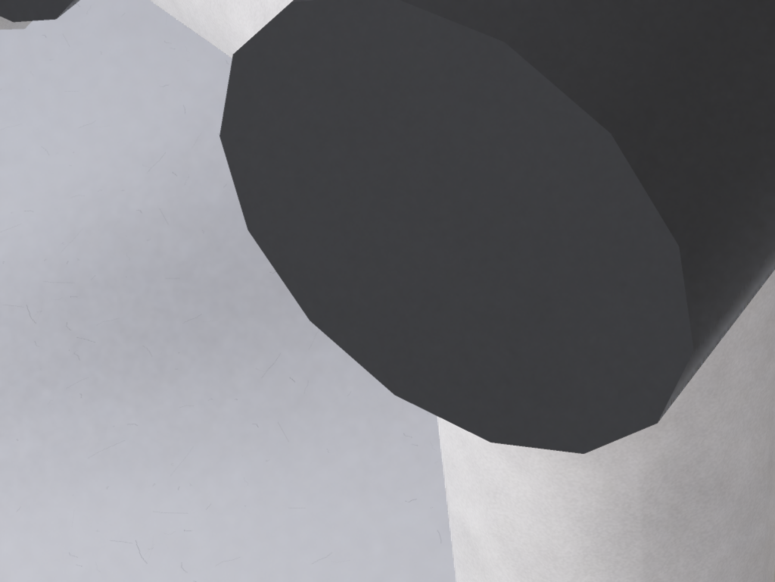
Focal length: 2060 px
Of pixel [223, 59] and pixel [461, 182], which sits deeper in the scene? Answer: pixel [223, 59]
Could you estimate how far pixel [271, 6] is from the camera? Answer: 46.1 centimetres
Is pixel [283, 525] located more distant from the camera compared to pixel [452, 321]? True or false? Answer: true
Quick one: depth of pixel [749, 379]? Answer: 43.2 centimetres
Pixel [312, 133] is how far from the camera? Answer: 38.3 centimetres
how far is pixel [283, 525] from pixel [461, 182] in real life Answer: 56.0 centimetres
